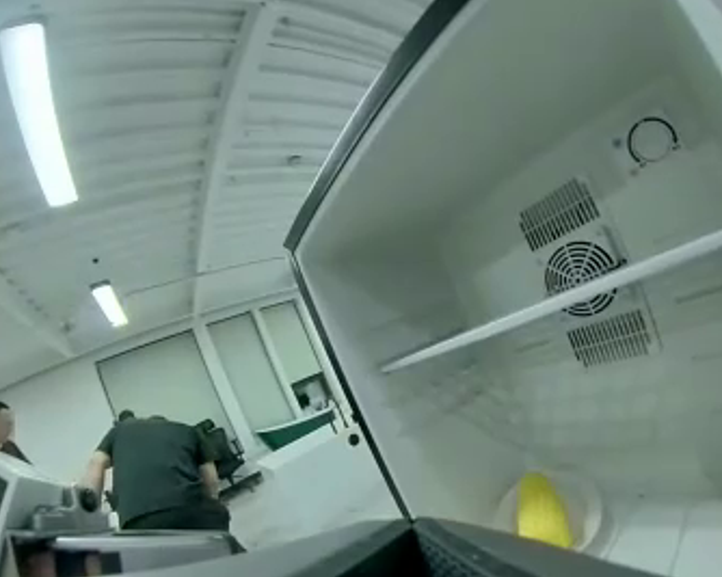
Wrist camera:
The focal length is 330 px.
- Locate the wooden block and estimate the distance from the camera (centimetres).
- This image doesn't seem to have a wooden block in it.
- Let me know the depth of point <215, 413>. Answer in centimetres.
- About 474cm.
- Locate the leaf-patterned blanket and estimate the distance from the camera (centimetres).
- I don't see the leaf-patterned blanket anywhere in the frame.
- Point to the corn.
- <545, 513>
